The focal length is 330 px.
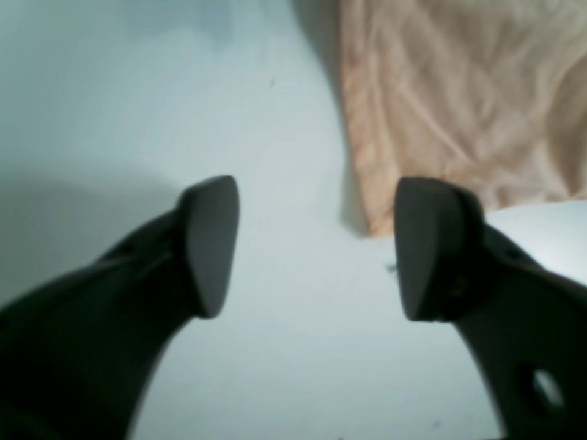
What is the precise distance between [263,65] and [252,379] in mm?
161

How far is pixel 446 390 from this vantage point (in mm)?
172

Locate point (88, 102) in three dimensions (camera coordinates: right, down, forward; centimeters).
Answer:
(-9.8, -5.7, 16.9)

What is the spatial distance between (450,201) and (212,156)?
12.5 centimetres

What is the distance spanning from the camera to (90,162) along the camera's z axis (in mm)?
166

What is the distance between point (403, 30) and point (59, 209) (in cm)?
19.9

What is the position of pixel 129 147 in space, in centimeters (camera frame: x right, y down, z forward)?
(-7.9, -3.5, 16.8)

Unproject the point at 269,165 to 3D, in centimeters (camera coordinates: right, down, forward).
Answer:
(-1.2, -2.8, 17.4)

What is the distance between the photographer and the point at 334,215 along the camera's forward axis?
0.573 ft

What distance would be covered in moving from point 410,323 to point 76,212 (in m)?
0.175

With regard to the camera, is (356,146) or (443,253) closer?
(443,253)

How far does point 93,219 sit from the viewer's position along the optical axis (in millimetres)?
164

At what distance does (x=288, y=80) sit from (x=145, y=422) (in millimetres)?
182

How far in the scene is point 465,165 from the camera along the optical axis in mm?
182

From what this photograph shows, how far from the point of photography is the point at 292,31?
18.2 cm

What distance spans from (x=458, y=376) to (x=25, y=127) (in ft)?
0.825

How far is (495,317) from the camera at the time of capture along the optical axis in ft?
0.237

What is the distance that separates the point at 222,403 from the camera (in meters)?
0.161

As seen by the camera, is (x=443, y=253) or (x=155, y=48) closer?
(x=443, y=253)

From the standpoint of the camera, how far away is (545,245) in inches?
7.41
